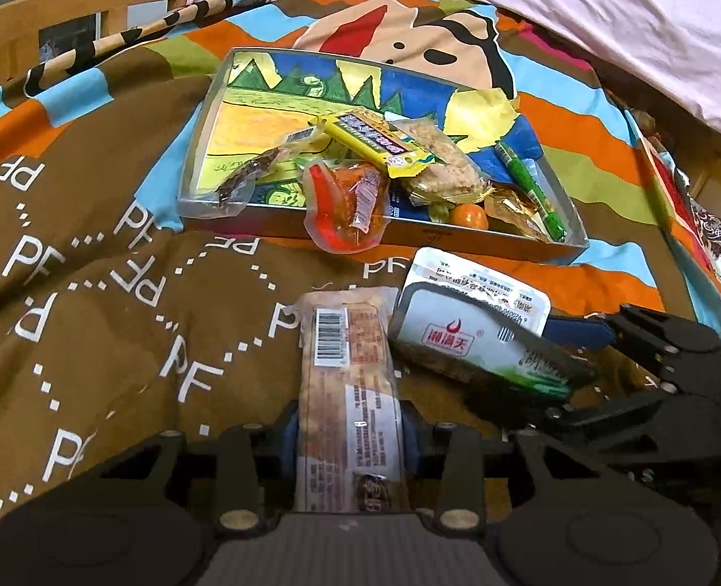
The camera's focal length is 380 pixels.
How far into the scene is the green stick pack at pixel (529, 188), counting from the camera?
35.4 cm

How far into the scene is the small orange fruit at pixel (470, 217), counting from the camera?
28.2 cm

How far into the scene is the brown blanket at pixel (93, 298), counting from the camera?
14.2 cm

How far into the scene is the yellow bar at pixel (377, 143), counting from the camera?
26.7 cm

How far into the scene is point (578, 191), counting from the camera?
39.1 cm

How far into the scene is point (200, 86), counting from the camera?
28.3 cm

